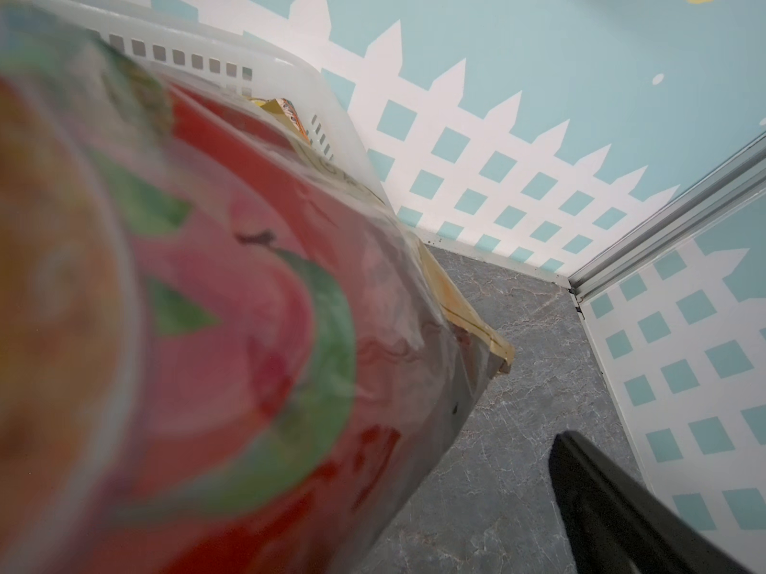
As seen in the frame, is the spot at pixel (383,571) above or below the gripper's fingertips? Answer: Below
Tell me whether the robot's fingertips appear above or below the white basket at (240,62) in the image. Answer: Below
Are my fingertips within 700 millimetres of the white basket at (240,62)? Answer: Yes
